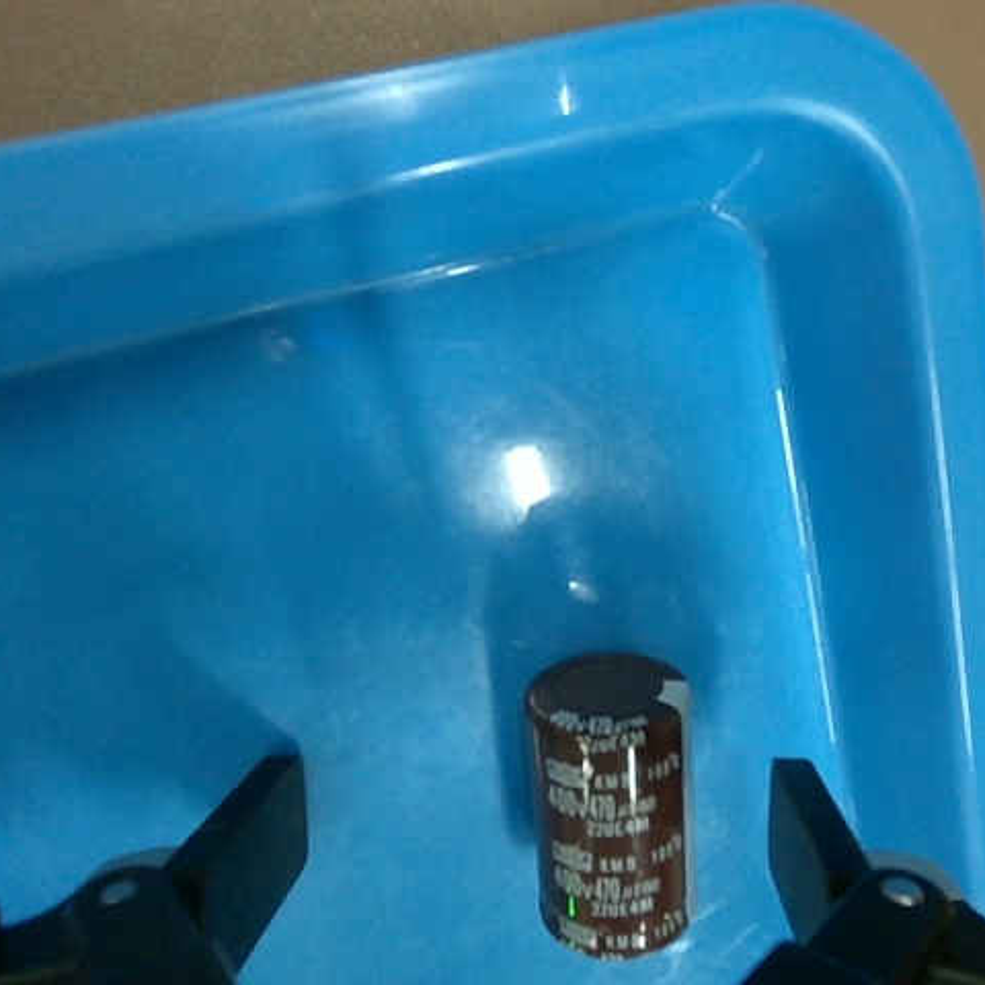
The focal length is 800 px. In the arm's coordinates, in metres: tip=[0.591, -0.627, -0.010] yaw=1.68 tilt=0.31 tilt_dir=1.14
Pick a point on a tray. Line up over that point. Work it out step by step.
Tray: at (963, 411)
Spot straight below the gripper: (539, 802)
Gap right in the picture ≈ 0.066 m
Gap up in the picture ≈ 0.082 m
Picture right, in the arm's axes = (cos(yaw), sin(yaw)) = (cos(1.68), sin(1.68)) = (-0.109, 0.994)
Picture up, in the arm's axes = (-sin(yaw), cos(yaw)) = (-0.994, -0.109)
Move = gap right × picture right + gap up × picture up = 0.066 × (-0.109, 0.994) + 0.082 × (-0.994, -0.109) = (-0.089, 0.057) m
New position = tip + move = (0.591, -0.627) + (-0.089, 0.057) = (0.502, -0.570) m
Length of the move = √((-0.089)² + 0.057²) = 0.106 m
Lined up before moving (within 0.02 m)? 0.106 ≥ 0.02, so no
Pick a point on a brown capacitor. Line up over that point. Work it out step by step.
Brown capacitor: at (606, 805)
Spot straight below the gripper: (539, 802)
Gap right in the picture ≈ 0.005 m
Gap up in the picture ≈ 0.020 m
Picture right, in the arm's axes = (cos(yaw), sin(yaw)) = (cos(1.68), sin(1.68)) = (-0.109, 0.994)
Picture up, in the arm's axes = (-sin(yaw), cos(yaw)) = (-0.994, -0.109)
Move = gap right × picture right + gap up × picture up = 0.005 × (-0.109, 0.994) + 0.020 × (-0.994, -0.109) = (-0.020, 0.003) m
New position = tip + move = (0.591, -0.627) + (-0.020, 0.003) = (0.571, -0.624) m
Length of the move = √((-0.020)² + 0.003²) = 0.02022 m
Lined up before moving (within 0.02 m)? 0.02022 ≥ 0.02, so no
